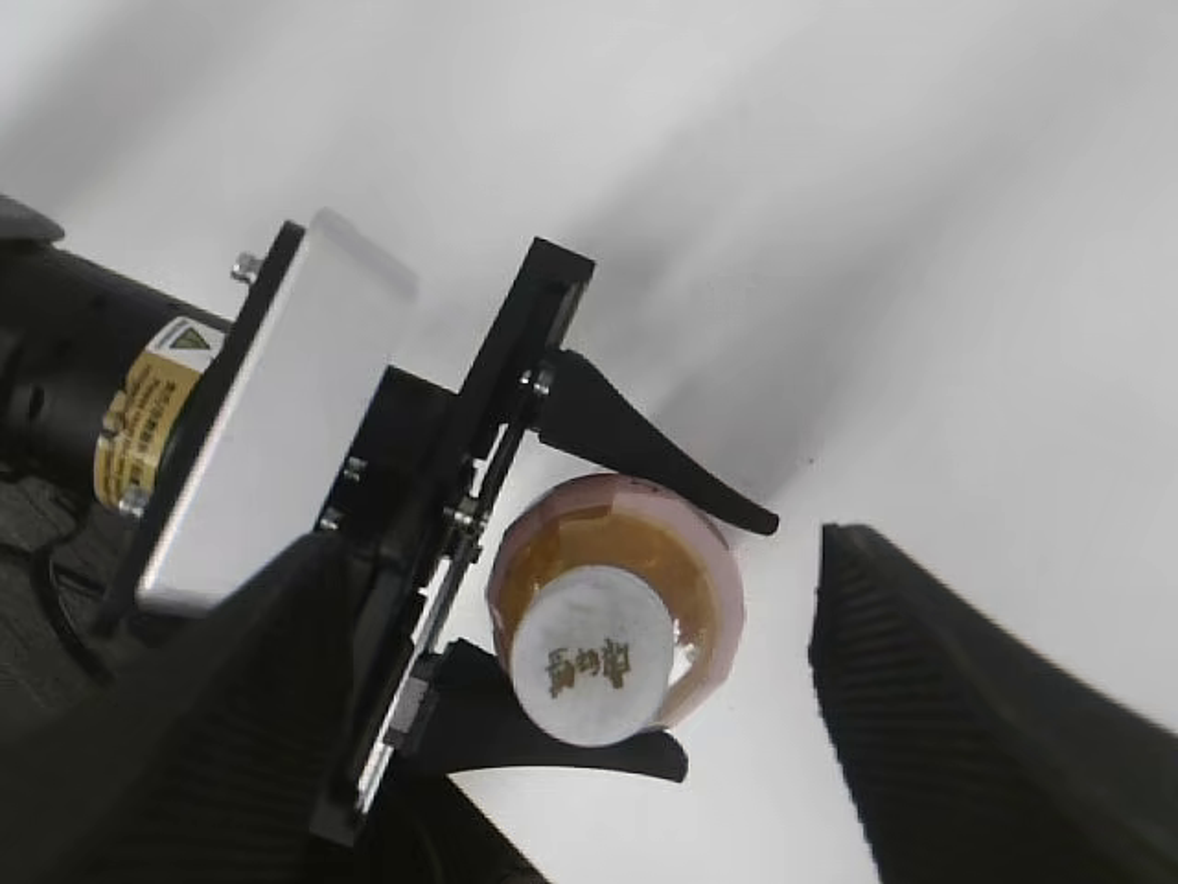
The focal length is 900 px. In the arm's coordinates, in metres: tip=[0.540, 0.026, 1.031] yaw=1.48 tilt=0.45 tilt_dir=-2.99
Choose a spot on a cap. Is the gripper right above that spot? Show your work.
Cap: at (593, 652)
Where the gripper would land: (619, 525)
Offset right in the picture ≈ -0.002 m
Offset up in the picture ≈ -0.018 m
Picture right, in the arm's axes = (cos(yaw), sin(yaw)) = (cos(1.48), sin(1.48)) = (0.091, 0.996)
Picture up, in the arm's axes = (-sin(yaw), cos(yaw)) = (-0.996, 0.091)
Move = offset right × picture right + offset up × picture up = -0.002 × (0.091, 0.996) + (-0.018) × (-0.996, 0.091) = (0.018, -0.004) m
New position = tip + move = (0.540, 0.026) + (0.018, -0.004) = (0.558, 0.022) m
Distance to move = √(0.018² + (-0.004)²) = 0.018 m
Lined up (within 0.02 m)? 0.018 < 0.02, so yes
